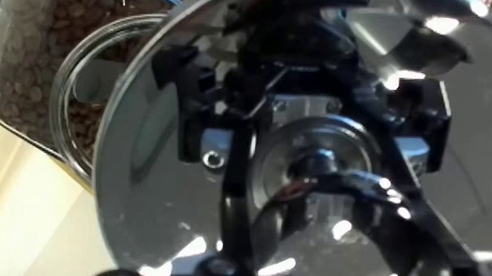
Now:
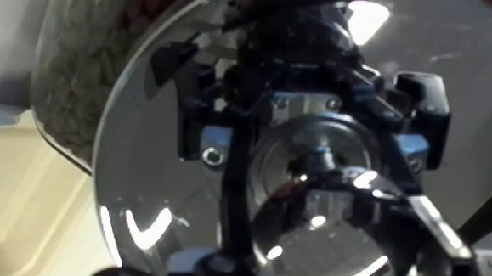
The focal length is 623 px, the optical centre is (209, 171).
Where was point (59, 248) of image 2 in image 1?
out of view
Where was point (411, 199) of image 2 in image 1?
moved
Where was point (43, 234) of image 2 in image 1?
out of view
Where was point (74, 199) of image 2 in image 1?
[8, 167]
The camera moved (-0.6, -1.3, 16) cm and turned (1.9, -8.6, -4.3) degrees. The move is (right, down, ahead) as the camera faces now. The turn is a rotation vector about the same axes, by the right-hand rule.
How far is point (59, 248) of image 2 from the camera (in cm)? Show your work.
Match in image 1: out of view, so can't triangulate
Depth by eye ≈ 39.7 cm
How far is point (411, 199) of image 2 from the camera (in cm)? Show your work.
Match in image 1: it moved, so can't triangulate
Depth by eye ≈ 15.4 cm
